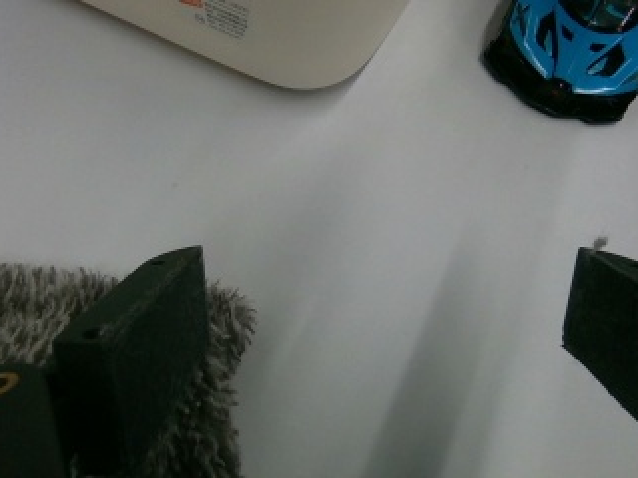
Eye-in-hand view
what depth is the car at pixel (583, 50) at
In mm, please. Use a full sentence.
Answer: The estimated depth of the car at pixel (583, 50) from the camera is 171mm.
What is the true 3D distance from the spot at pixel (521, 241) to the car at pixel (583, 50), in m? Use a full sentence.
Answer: The direct distance between the spot at pixel (521, 241) and the car at pixel (583, 50) works out to 0.09m.
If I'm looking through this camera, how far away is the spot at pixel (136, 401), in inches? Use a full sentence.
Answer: The range from the camera to the spot at pixel (136, 401) is 3in.
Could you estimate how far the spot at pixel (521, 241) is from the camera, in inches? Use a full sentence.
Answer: The spot at pixel (521, 241) appears at a camera distance of 6in.
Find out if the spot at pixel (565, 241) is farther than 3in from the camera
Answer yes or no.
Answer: Yes
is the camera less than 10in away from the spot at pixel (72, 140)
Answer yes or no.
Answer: Yes
